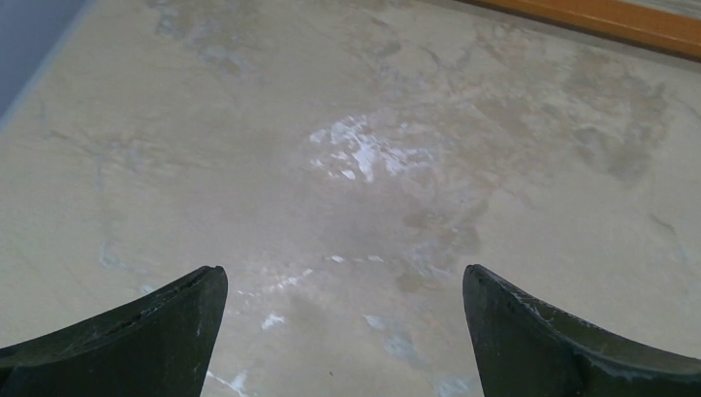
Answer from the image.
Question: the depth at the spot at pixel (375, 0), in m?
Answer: 0.295 meters.

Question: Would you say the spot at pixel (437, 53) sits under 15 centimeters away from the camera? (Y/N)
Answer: N

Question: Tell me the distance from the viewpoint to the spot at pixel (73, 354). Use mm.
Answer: 73 millimeters, roughly.

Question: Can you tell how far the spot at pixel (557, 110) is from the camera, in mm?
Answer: Depth: 270 millimeters.

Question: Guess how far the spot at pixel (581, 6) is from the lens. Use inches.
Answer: 10.3 inches.

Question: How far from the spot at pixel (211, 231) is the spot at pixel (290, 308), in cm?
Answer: roughly 6.7 centimeters

